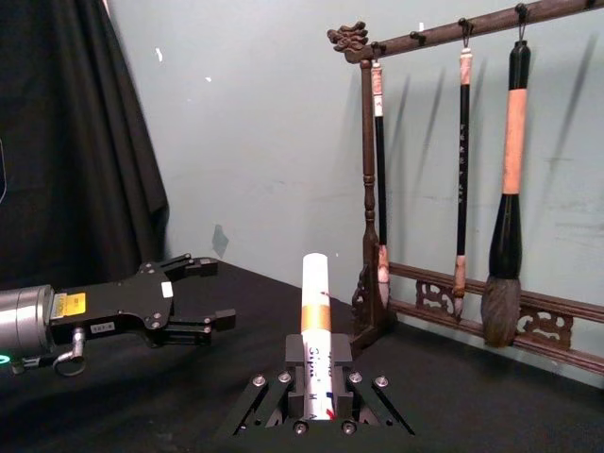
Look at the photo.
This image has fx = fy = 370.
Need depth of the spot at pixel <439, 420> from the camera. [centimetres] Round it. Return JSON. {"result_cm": 33}
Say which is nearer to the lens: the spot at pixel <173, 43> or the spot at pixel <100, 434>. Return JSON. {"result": "spot at pixel <100, 434>"}
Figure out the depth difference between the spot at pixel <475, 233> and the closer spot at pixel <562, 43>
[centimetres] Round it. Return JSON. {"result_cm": 9}
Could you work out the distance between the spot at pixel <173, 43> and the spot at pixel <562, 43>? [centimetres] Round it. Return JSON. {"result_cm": 70}
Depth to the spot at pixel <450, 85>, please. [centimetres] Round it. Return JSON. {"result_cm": 39}
